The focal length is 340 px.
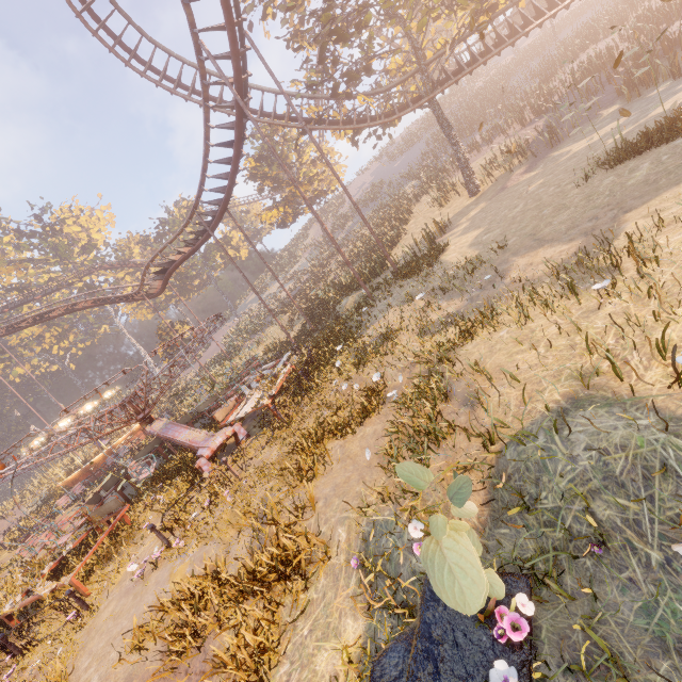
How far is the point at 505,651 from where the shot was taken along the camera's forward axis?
8.82ft

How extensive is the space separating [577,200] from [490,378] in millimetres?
8255

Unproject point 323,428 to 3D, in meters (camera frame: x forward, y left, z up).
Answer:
(7.79, 0.40, -2.01)

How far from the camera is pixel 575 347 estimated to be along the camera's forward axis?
4246 mm

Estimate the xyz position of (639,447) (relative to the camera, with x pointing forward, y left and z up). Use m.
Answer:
(2.76, -2.42, -0.86)

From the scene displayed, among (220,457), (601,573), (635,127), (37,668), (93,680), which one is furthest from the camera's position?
(635,127)

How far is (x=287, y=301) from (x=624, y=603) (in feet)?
123

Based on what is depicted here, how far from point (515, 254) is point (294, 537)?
9.24m

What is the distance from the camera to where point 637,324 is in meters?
3.89

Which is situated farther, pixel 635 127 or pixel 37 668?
pixel 635 127

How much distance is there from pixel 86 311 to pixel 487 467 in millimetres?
65375

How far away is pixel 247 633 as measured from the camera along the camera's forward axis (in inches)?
168

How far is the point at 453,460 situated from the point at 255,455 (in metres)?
6.47

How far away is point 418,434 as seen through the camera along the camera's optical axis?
5.16 metres

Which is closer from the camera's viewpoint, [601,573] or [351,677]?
[601,573]

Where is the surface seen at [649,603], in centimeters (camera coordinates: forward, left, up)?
(269, -243, -207)

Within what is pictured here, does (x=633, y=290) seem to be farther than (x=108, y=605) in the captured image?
No

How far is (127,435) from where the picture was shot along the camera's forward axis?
92.9ft

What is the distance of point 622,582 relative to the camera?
2.86 metres

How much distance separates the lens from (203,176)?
56.4 ft

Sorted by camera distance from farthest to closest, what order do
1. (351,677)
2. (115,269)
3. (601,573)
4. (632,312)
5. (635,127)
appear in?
(115,269)
(635,127)
(632,312)
(351,677)
(601,573)

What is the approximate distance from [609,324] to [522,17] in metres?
26.7

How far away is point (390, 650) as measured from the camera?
9.97 ft
